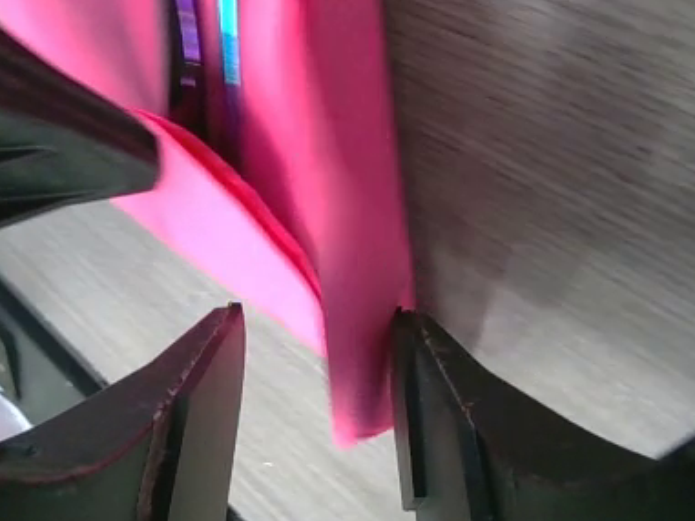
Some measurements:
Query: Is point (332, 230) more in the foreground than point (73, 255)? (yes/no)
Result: yes
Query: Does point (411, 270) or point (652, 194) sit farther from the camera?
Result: point (411, 270)
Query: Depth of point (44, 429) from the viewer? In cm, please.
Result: ~8.3 cm
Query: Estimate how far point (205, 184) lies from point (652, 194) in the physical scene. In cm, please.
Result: ~11.8 cm
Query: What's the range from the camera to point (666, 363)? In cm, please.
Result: ~13.9 cm
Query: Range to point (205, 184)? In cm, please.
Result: ~19.8 cm
